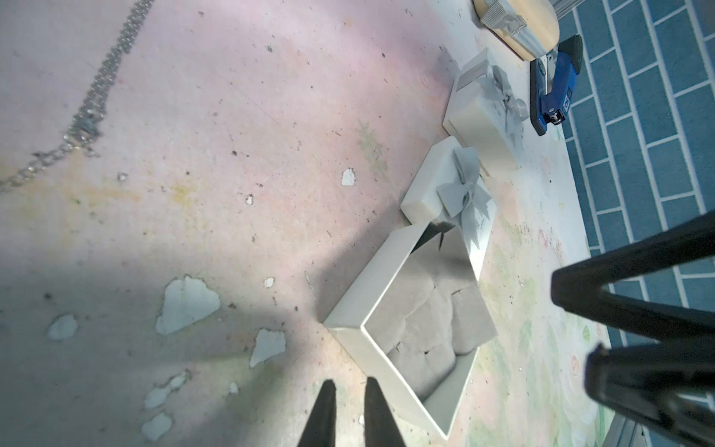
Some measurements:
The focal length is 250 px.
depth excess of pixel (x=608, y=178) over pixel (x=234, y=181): 15 inches
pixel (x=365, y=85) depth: 6 inches
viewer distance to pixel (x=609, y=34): 19 inches
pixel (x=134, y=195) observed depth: 3 inches
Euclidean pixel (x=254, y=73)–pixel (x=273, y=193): 2 inches
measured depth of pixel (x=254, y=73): 5 inches
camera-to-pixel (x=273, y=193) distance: 5 inches
